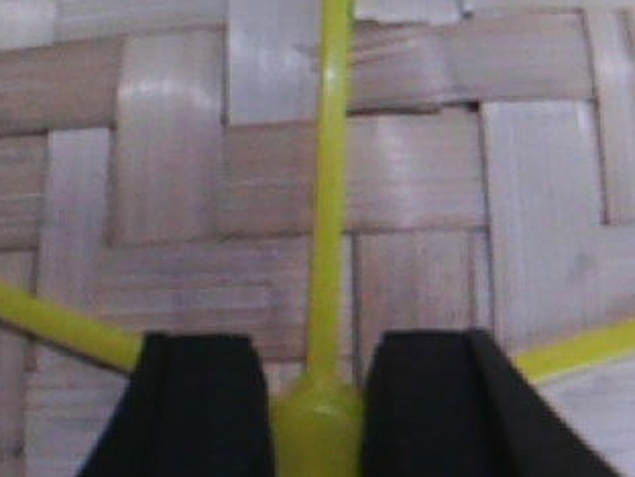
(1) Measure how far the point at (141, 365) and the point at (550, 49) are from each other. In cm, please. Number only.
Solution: 7.6
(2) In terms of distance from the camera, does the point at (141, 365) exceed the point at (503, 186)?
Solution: No
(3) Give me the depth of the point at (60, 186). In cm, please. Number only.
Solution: 14.1
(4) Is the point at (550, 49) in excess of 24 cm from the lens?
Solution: No
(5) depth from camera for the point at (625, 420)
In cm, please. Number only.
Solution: 13.9
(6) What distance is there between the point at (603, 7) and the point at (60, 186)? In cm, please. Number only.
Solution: 8.3
